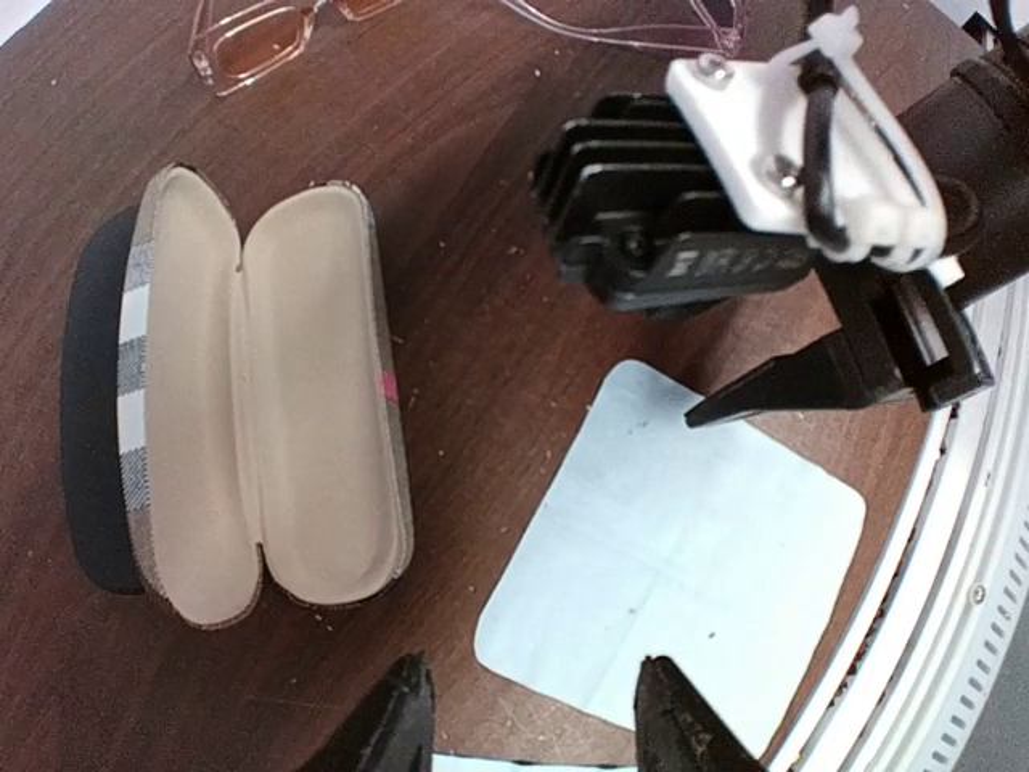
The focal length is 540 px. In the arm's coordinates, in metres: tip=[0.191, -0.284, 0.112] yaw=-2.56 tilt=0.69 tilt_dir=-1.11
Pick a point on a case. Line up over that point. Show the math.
Case: at (259, 417)
Where the gripper would land: (505, 614)
Offset right in the image ≈ -0.095 m
Offset up in the image ≈ 0.070 m
Image right, in the arm's axes = (cos(yaw), sin(yaw)) = (cos(-2.56), sin(-2.56)) = (-0.836, -0.549)
Image up, in the arm's axes = (-sin(yaw), cos(yaw)) = (0.549, -0.836)
Move = offset right × image right + offset up × image up = -0.095 × (-0.836, -0.549) + 0.070 × (0.549, -0.836) = (0.118, -0.006) m
Target = tip + move = (0.191, -0.284) + (0.118, -0.006) = (0.309, -0.290) m
Length of the move = √(0.118² + (-0.006)²) = 0.118 m
Already lined up (within 0.02 m)? 0.118 ≥ 0.02, so no
